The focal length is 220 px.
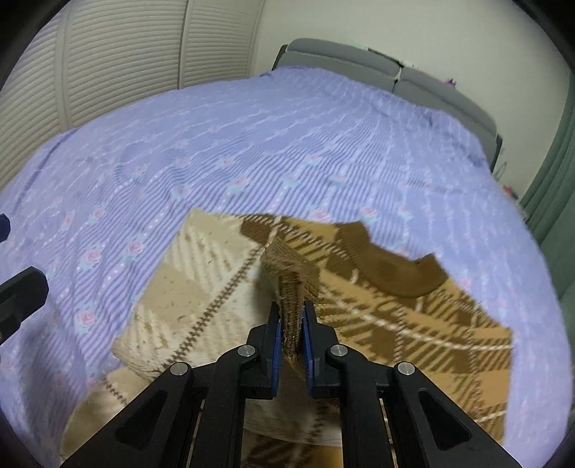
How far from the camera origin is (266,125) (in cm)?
39.7

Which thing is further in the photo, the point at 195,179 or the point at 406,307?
the point at 195,179

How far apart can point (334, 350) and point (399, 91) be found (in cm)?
165.6

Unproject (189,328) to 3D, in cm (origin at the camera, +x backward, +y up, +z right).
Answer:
(-13.2, -5.6, -7.0)

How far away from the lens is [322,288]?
171 millimetres

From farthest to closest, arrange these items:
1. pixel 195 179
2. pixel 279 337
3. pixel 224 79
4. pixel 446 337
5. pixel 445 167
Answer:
pixel 224 79 > pixel 445 167 > pixel 195 179 > pixel 446 337 > pixel 279 337

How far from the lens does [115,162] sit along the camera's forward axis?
9.92 inches

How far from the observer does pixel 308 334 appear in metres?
0.090

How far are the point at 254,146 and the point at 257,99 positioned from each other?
378 mm

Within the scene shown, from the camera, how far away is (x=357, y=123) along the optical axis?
54.9 cm

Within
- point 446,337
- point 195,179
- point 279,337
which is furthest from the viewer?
point 195,179

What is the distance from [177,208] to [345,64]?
1.625 metres

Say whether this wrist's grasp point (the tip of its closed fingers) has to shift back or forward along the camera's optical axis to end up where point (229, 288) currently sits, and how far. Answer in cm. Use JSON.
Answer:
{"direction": "forward", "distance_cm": 2.8}

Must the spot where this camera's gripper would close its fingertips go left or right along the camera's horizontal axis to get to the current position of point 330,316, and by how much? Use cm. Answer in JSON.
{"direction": "right", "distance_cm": 2.8}

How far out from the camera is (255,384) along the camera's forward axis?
0.066m

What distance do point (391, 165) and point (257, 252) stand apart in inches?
13.49

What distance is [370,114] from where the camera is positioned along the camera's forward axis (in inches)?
28.10

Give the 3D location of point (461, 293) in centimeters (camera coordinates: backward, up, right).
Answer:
(-19.6, -5.3, 19.5)

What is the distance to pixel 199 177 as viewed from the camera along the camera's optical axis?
24.8cm

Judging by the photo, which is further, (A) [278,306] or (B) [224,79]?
(B) [224,79]

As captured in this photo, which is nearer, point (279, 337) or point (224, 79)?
point (279, 337)

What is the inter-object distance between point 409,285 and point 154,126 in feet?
1.729

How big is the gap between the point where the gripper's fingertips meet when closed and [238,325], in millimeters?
43

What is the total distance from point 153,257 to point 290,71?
4.767 feet

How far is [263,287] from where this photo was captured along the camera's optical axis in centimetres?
16.1

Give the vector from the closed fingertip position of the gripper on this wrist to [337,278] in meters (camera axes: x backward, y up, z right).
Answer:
(-0.051, 0.010, 0.036)

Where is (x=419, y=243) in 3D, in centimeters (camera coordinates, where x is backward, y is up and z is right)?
(-24.2, 0.4, 15.6)
